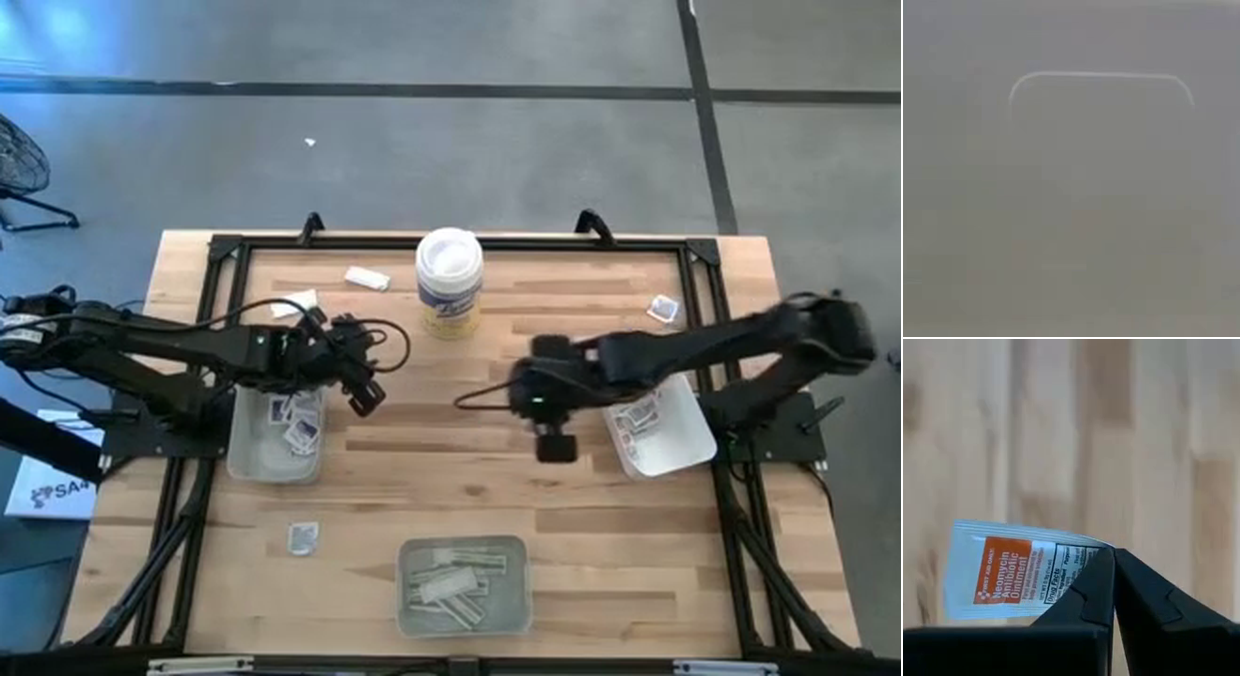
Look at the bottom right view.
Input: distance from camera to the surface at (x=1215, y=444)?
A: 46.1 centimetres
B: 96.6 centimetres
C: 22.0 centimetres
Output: C: 22.0 centimetres
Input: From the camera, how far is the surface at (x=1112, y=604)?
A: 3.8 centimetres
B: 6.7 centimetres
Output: B: 6.7 centimetres
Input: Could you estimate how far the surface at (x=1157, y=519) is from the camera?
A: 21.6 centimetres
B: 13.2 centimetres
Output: A: 21.6 centimetres
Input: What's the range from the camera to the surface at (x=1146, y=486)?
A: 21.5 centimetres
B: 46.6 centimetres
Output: A: 21.5 centimetres
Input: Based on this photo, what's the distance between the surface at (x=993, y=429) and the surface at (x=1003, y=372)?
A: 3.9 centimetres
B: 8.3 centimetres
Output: A: 3.9 centimetres
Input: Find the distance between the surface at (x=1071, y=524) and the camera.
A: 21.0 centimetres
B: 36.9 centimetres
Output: A: 21.0 centimetres
